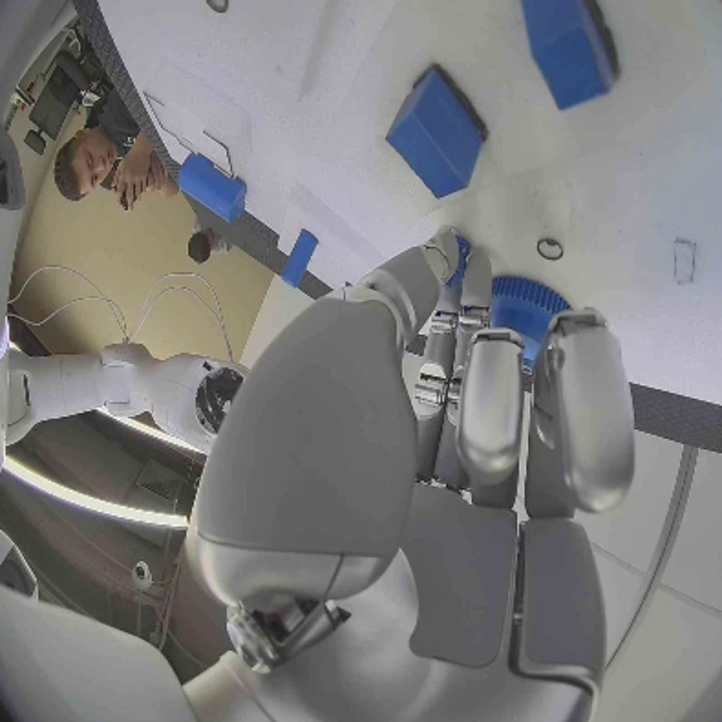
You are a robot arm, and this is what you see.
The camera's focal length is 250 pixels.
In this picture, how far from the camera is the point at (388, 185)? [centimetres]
Roughly 10.4 centimeters.

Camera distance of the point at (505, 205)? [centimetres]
I'd estimate 7.7 centimeters.

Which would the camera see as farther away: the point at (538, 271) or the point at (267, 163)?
Farther: the point at (267, 163)

